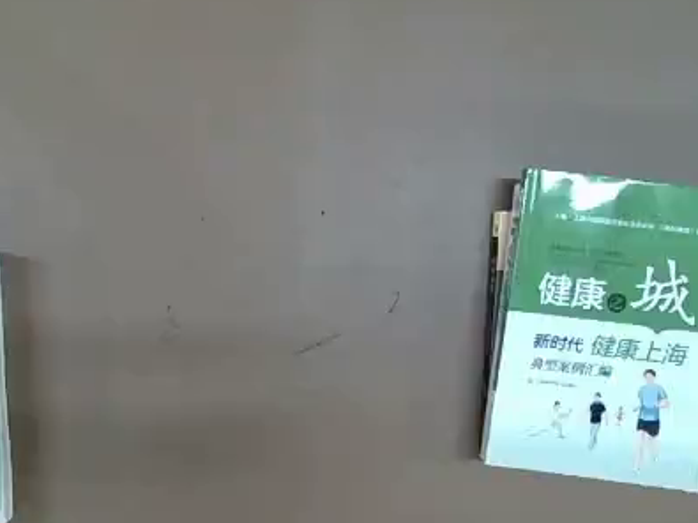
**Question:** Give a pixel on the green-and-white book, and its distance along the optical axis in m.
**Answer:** <610, 333>, 0.56 m

